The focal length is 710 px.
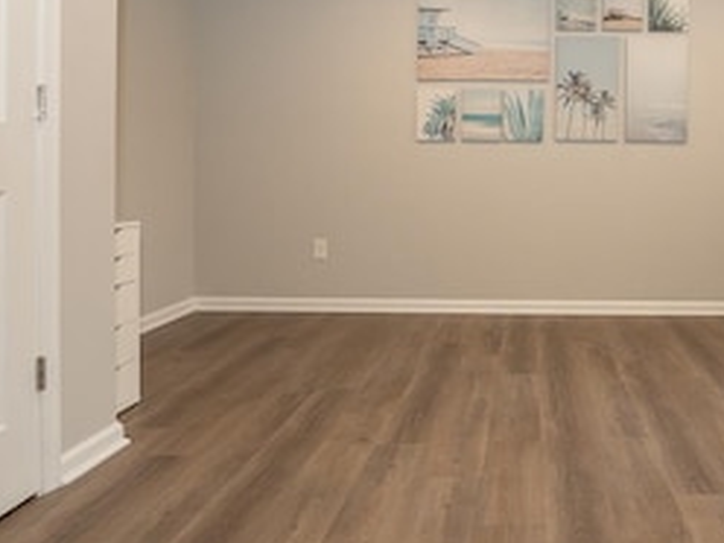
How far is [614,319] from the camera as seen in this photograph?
14.3ft

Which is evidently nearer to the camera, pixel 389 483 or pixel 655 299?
pixel 389 483

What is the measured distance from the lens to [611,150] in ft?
14.2

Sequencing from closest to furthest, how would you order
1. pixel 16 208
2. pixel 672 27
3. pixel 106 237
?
pixel 16 208
pixel 106 237
pixel 672 27

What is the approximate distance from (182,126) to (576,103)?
255cm

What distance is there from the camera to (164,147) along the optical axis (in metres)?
4.72

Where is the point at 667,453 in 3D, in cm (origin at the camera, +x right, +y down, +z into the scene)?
(103, 61, 229)

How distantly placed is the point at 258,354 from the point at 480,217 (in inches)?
64.3

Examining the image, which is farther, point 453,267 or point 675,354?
point 453,267

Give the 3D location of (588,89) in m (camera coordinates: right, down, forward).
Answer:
(1.47, -1.18, 4.28)

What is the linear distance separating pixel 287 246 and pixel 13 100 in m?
2.91

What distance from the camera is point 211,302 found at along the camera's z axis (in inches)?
203

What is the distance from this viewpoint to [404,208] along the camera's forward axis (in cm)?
474

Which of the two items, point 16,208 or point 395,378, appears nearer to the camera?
point 16,208

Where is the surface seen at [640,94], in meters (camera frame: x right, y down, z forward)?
(1.81, -1.14, 4.22)

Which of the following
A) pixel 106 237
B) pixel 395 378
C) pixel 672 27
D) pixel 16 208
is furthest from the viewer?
pixel 672 27

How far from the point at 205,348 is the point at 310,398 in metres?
1.14

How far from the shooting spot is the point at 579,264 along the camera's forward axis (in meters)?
4.50

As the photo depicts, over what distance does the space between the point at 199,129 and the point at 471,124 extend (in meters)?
1.81

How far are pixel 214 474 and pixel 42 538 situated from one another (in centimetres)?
47

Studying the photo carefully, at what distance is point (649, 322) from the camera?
4.21 metres

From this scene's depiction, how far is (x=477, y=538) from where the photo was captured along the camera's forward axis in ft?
6.17

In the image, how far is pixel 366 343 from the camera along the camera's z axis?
4.07 metres
